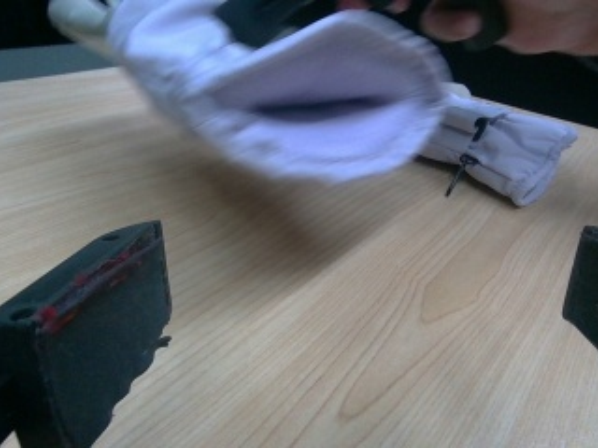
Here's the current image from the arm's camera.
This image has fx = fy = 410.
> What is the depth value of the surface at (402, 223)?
238 millimeters from the camera.
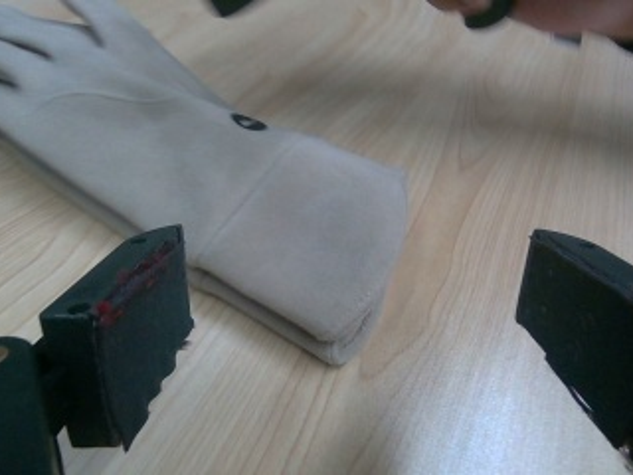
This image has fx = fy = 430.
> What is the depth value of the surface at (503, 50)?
319 millimeters from the camera.
